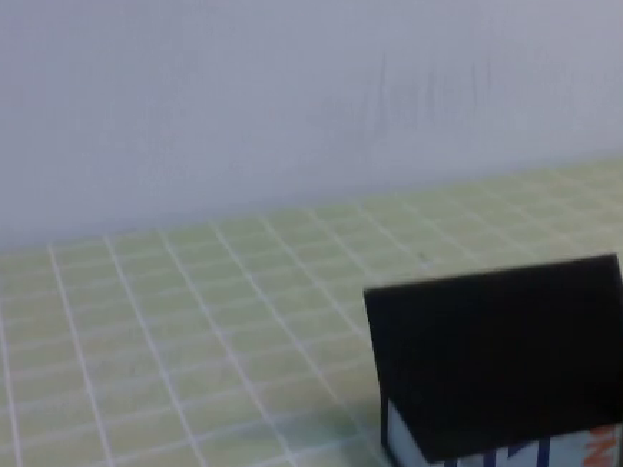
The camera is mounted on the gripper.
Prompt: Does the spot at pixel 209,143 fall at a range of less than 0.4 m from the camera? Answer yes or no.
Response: No.

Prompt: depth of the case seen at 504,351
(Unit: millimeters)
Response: Approx. 507 mm.

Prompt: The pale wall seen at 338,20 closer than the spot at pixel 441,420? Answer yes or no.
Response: No.

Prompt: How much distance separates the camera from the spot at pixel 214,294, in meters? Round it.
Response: Approx. 0.71 m.

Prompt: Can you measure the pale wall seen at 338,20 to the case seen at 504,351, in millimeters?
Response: Approx. 420 mm.

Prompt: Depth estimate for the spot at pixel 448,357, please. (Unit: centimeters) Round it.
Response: Approx. 50 cm.

